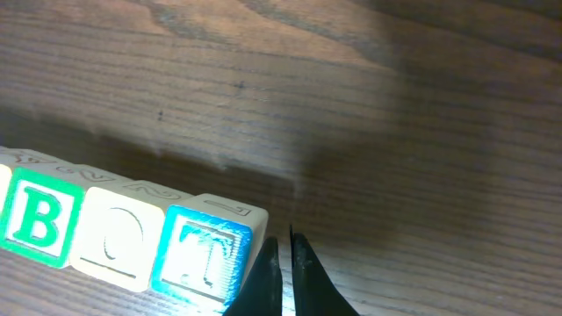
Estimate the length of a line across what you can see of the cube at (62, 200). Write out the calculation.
True size ≈ 3.8 cm
Endpoints: (42, 262), (74, 165)
Apparent size = √((74 − 42)² + (262 − 165)²) = 102 px
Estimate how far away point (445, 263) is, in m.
0.110
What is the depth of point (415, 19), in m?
0.113
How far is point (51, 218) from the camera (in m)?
0.098
